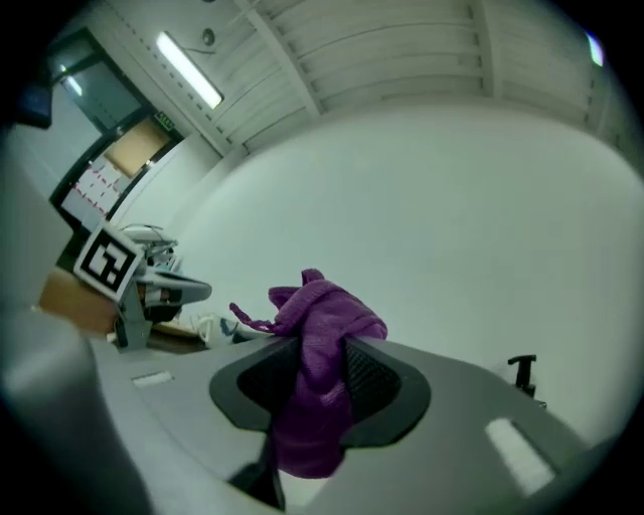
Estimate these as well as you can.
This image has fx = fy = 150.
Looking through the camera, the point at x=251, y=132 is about 70 inches away.
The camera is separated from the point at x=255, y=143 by 75 inches.
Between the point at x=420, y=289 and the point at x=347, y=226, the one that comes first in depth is the point at x=420, y=289.
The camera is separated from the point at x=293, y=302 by 4 inches.
